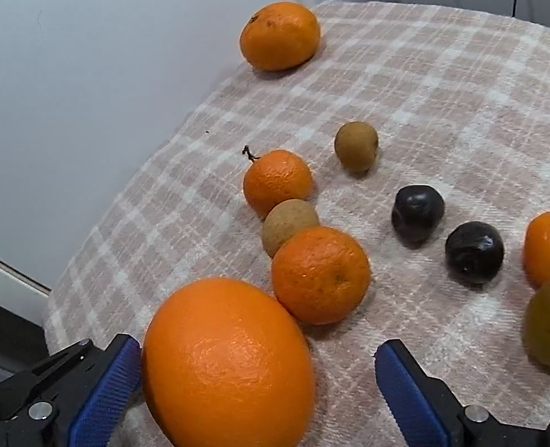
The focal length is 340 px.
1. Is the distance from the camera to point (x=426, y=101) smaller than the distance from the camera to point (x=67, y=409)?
no
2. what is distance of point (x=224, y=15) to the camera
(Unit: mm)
308
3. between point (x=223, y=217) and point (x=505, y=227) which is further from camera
point (x=223, y=217)
